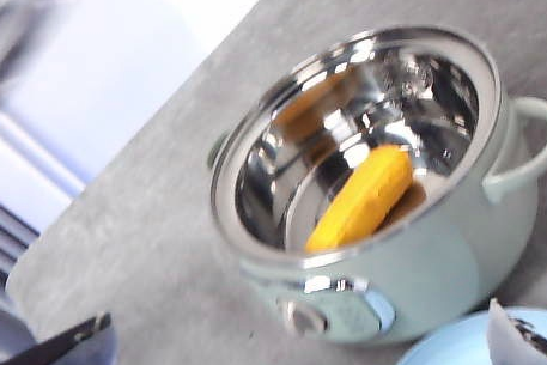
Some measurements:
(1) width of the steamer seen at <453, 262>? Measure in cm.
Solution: Approximately 23.0 cm.
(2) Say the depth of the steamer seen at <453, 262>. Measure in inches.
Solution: Approximately 14.2 in.
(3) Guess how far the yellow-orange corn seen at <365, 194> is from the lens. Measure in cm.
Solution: Approximately 42.5 cm.
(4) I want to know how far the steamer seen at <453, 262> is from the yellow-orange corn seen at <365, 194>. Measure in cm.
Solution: Approximately 9.5 cm.
